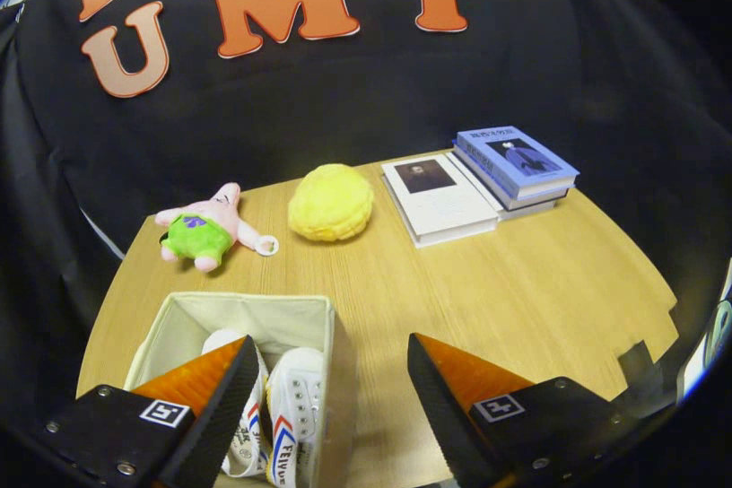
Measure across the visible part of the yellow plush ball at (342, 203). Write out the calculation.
Physical size ≈ 14.4 cm
Edge pixels: (290, 200), (373, 205)
Apparent size = √((373 - 290)² + (205 - 200)²) = 83 px
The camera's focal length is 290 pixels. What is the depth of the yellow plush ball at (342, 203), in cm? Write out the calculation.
Depth = focal length × physical size / apparent size = 290 × 14.4 / 83 = 50.3 cm
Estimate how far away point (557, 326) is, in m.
0.296
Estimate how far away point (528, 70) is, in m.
0.603
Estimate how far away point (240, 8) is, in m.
0.496
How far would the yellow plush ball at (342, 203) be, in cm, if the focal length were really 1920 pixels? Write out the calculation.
Depth = focal length × physical size / apparent size = 1920 × 14.4 / 83 = 333.1 cm
